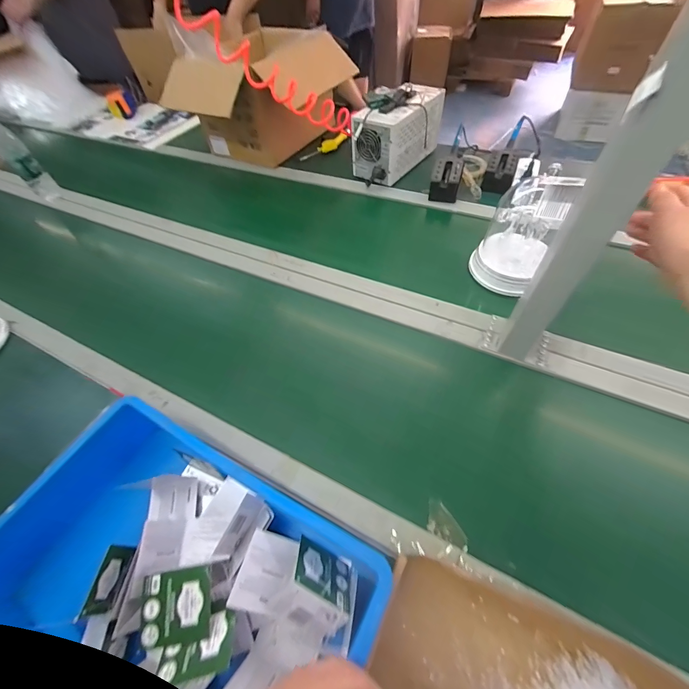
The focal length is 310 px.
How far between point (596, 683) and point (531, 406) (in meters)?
0.486

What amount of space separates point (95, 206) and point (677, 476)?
1441mm

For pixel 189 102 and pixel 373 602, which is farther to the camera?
pixel 189 102

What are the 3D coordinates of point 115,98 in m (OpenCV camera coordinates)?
(-0.882, -0.946, 1.212)

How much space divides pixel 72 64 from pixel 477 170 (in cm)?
211.5

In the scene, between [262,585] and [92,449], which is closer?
[262,585]

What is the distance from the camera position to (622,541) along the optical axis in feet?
1.761

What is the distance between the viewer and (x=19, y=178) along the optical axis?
916 mm

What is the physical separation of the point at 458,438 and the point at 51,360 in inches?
35.73

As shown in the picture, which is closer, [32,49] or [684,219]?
[684,219]

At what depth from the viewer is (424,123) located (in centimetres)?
82.2

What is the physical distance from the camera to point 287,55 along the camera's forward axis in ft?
3.038

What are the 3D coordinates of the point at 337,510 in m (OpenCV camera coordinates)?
(-0.010, 0.221, 0.417)

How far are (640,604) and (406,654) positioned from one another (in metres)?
0.429

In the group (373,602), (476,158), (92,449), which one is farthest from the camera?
(476,158)

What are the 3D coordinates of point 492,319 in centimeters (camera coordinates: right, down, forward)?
(27.0, -4.6, 57.3)

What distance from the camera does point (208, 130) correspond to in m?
1.001

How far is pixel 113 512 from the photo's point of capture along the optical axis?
18.50 inches

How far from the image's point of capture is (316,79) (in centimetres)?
96.1

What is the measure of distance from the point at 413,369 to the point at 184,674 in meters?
0.640

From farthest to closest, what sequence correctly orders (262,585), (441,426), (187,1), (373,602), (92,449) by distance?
(187,1), (441,426), (92,449), (262,585), (373,602)

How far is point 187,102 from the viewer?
0.964m

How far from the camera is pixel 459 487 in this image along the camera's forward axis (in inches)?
28.91
